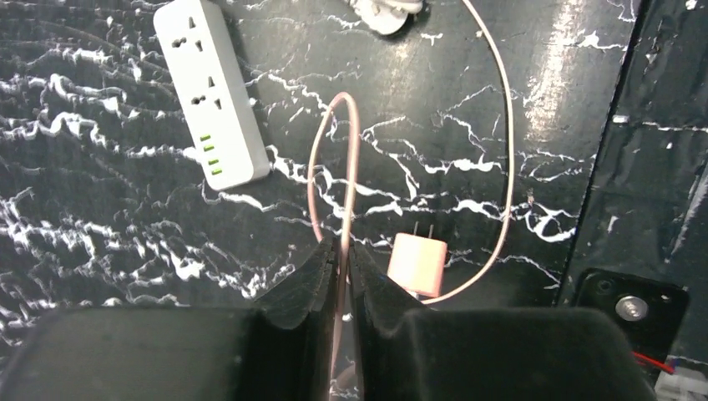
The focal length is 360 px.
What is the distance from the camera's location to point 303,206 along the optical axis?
1.101ft

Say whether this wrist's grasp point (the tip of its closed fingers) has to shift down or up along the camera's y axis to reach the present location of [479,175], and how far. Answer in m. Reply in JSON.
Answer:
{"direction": "up", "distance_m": 0.041}

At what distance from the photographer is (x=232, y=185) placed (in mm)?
317

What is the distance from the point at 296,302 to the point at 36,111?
486 mm

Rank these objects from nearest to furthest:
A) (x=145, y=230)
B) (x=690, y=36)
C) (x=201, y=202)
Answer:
(x=690, y=36)
(x=201, y=202)
(x=145, y=230)

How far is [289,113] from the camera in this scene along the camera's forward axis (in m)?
0.32

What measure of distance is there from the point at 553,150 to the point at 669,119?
73 millimetres

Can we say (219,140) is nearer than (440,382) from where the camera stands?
No

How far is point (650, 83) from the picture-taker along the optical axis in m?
0.24

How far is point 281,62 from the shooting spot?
0.31 m

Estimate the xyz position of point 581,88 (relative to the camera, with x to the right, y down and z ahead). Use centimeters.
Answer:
(16.7, -8.2, 25.4)

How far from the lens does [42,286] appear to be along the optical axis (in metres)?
0.47

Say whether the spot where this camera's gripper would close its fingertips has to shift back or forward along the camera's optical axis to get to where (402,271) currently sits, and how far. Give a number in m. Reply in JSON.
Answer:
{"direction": "forward", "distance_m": 0.136}

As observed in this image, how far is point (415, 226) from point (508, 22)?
0.17 m

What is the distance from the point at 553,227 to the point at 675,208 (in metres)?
0.08

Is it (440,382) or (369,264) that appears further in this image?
(369,264)

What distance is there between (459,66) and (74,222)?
45.5cm

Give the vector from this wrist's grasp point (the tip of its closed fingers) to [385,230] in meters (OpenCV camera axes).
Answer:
(0.036, 0.006, 0.169)

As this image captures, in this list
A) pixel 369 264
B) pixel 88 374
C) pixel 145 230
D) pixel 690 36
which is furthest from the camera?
pixel 145 230

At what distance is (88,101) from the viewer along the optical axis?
0.38m

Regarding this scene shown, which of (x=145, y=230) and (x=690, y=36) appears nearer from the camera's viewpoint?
(x=690, y=36)

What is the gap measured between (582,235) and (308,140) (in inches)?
9.26

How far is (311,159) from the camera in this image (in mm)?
321

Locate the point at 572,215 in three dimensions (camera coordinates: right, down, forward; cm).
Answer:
(17.2, 0.9, 27.3)

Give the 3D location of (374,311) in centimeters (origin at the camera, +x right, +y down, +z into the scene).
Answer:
(0.6, 2.3, 7.6)

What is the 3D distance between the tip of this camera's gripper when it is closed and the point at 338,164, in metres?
0.18

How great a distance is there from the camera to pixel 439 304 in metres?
0.32
